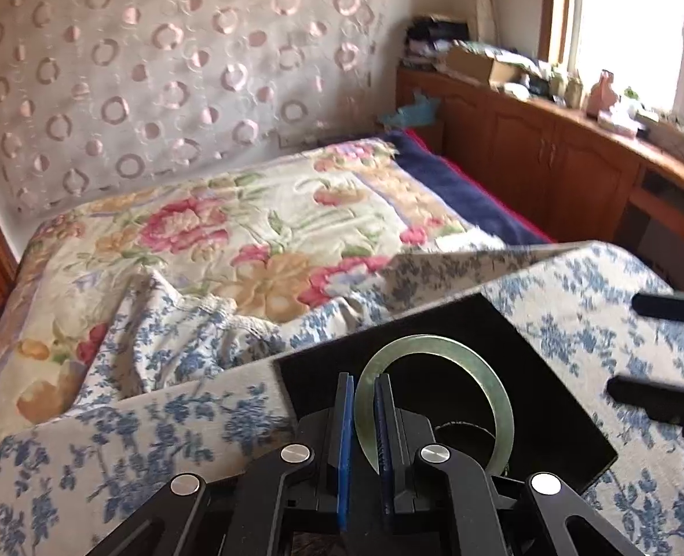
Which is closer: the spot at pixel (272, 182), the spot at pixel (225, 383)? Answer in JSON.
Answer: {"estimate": "spot at pixel (225, 383)"}
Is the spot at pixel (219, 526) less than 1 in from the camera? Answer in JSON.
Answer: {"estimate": false}
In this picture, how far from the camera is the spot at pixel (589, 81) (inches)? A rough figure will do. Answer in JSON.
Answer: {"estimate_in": 44}
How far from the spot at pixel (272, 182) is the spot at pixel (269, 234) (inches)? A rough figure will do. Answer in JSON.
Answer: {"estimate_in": 12}
